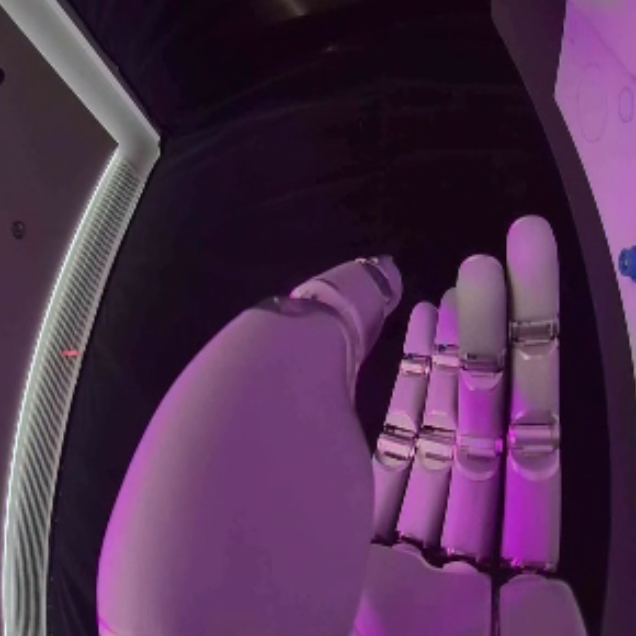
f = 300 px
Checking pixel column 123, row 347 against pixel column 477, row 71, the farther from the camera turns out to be pixel column 123, row 347.
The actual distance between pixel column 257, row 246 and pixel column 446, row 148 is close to 65 cm.
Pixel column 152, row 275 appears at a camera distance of 126 cm.
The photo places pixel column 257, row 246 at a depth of 99 cm.
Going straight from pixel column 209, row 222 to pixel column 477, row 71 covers 112 cm.
